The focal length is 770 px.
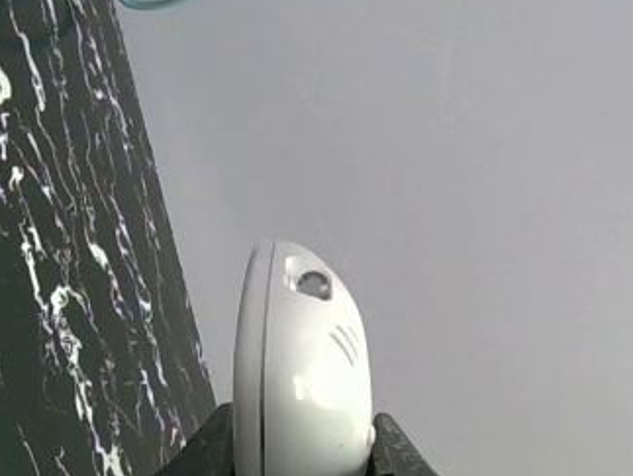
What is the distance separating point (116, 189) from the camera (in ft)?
2.020

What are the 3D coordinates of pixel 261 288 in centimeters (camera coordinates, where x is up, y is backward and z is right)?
(-0.8, -11.2, -0.8)

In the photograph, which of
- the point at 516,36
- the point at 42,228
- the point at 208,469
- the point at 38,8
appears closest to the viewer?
the point at 208,469

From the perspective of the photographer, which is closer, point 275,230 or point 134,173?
point 134,173

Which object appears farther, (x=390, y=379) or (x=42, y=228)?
(x=390, y=379)

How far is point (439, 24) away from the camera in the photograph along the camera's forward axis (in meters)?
0.755

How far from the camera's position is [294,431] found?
3.95 inches

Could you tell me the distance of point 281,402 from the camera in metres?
0.100

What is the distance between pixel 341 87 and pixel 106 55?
0.224 metres

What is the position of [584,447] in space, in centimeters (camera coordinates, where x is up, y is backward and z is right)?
(-21.0, -74.8, 27.0)

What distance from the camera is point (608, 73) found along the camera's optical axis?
0.738 metres

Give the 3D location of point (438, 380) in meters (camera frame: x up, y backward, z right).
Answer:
(-0.145, -0.762, 0.123)

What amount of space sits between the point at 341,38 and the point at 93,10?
234 millimetres

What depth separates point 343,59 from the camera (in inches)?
30.14

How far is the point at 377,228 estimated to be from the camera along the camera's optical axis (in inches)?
30.10

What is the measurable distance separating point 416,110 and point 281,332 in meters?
0.676

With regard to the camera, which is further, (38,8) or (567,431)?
(567,431)

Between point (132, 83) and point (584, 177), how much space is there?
0.435 metres

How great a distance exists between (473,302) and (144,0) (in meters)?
0.409

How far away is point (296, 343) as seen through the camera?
4.07 inches

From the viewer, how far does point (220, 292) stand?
0.773 m

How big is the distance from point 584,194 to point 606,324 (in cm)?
12.8

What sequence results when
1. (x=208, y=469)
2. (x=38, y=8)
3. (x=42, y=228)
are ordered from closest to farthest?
(x=208, y=469) → (x=42, y=228) → (x=38, y=8)
